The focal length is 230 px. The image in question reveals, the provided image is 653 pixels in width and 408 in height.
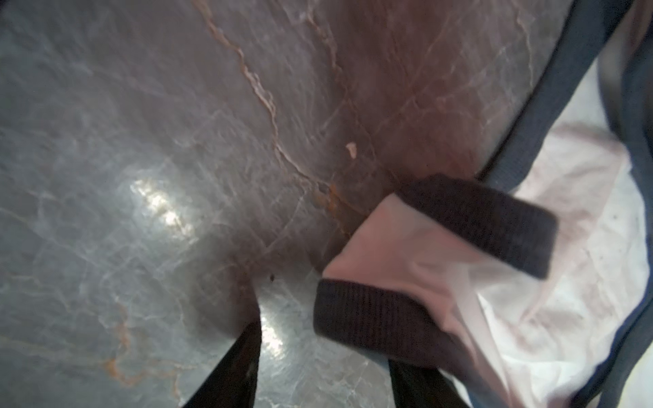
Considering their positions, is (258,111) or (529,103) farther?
(529,103)

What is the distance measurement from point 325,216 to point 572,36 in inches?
4.92

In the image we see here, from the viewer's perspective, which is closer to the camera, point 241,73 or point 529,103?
point 241,73

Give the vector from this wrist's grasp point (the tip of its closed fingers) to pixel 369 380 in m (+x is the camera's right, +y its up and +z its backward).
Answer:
(0.025, -0.037, -0.026)

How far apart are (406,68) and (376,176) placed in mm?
39

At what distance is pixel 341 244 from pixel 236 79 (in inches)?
2.68

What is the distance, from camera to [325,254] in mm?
96

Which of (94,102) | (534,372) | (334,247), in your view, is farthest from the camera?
(534,372)

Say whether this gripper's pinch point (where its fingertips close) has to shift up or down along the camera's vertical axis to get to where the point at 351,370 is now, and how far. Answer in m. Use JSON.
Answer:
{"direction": "down", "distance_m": 0.028}

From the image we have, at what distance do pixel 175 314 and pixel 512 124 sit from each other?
159mm

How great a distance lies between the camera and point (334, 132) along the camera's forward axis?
3.32 inches

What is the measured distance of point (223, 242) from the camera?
85 millimetres

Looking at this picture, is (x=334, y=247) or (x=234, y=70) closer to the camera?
(x=234, y=70)

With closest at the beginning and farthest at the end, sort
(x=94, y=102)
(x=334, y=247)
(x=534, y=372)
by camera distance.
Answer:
(x=94, y=102) < (x=334, y=247) < (x=534, y=372)

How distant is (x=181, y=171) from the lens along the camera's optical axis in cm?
7.6

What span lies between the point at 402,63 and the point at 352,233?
0.208 ft

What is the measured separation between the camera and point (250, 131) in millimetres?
78

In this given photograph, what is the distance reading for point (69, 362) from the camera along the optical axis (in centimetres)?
8.2

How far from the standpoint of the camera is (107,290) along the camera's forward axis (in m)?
0.079

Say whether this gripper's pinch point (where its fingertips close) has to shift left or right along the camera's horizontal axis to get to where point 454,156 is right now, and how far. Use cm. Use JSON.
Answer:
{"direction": "right", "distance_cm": 5.7}

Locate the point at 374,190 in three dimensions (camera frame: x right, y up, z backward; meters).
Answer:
(0.021, 0.005, -0.094)

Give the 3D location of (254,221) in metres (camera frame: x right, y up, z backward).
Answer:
(-0.026, -0.006, -0.085)

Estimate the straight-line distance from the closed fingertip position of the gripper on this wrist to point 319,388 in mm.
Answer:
40

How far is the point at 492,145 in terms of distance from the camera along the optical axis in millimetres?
103

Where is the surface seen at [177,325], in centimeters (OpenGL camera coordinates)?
(-5.6, -4.4, -8.8)

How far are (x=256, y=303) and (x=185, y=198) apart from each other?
0.154ft

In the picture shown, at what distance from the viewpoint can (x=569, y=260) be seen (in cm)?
10.8
